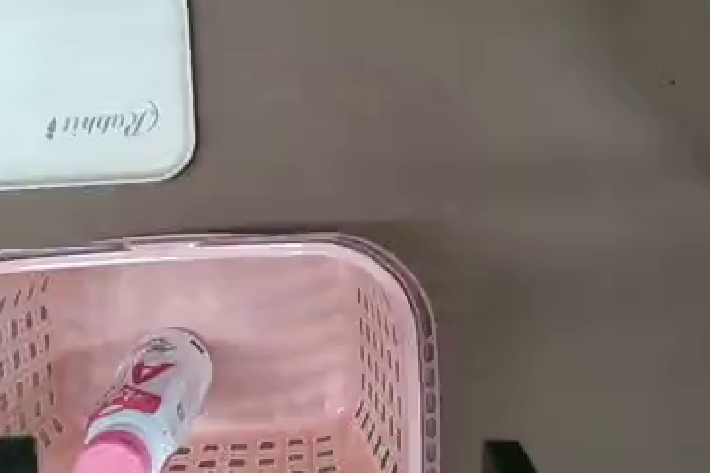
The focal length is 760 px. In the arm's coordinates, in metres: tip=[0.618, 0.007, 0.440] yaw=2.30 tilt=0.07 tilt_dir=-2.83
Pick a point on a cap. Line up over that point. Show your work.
Cap: at (113, 466)
Spot straight below the gripper: (287, 236)
Offset right in the image: about -0.090 m
Offset up in the image: about -0.101 m
Image right, in the arm's axes = (cos(yaw), sin(yaw)) = (cos(2.30), sin(2.30)) = (-0.666, 0.746)
Image up, in the arm's axes = (-sin(yaw), cos(yaw)) = (-0.746, -0.666)
Move = offset right * image right + offset up * image up = -0.090 * (-0.666, 0.746) + (-0.101) * (-0.746, -0.666) = (0.135, 0.000) m
New position = tip + move = (0.618, 0.007) + (0.135, 0.000) = (0.753, 0.007) m
Length of the move = sqrt(0.135^2 + 0.000^2) = 0.135 m
Lined up to begin with (within 0.02 m)? 0.135 >= 0.02, so no
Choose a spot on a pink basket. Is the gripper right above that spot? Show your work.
Pink basket: at (308, 468)
Spot straight below the gripper: (287, 236)
Offset right in the image: about 0.015 m
Offset up in the image: about -0.161 m
Image right, in the arm's axes = (cos(yaw), sin(yaw)) = (cos(2.30), sin(2.30)) = (-0.666, 0.746)
Image up, in the arm's axes = (-sin(yaw), cos(yaw)) = (-0.746, -0.666)
Move = offset right * image right + offset up * image up = 0.015 * (-0.666, 0.746) + (-0.161) * (-0.746, -0.666) = (0.110, 0.118) m
New position = tip + move = (0.618, 0.007) + (0.110, 0.118) = (0.728, 0.125) m
Length of the move = sqrt(0.110^2 + 0.118^2) = 0.161 m
Lined up (within 0.02 m)? 0.161 >= 0.02, so no
